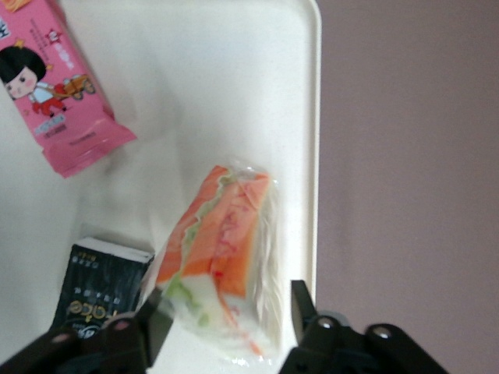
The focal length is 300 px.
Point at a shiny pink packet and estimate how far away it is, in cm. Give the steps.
Position in the image: (58, 85)
Edges: (13, 102), (83, 60)
Apparent span = sqrt((83 - 13)**2 + (102 - 60)**2) = 82 px
Real span ~ 5.0 cm
Distance from the camera = focal length * real span / apparent span = 300 * 5.0 / 82 = 18.3 cm
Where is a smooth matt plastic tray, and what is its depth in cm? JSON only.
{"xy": [299, 93], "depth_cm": 22.8}
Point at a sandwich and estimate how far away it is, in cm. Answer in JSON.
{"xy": [222, 256], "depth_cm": 13.2}
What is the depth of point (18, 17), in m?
0.180
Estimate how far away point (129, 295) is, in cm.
20.5
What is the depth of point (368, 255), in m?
0.242
